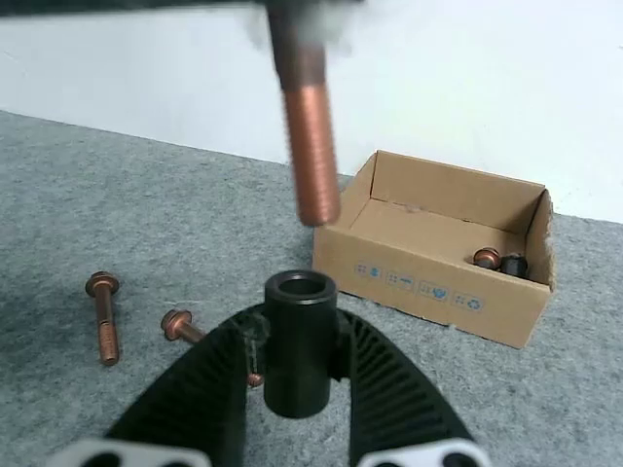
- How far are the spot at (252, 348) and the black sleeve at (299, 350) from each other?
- About 1.1 centimetres
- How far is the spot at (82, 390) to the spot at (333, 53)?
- About 34.9 centimetres
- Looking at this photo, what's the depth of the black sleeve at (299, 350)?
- About 10.9 centimetres
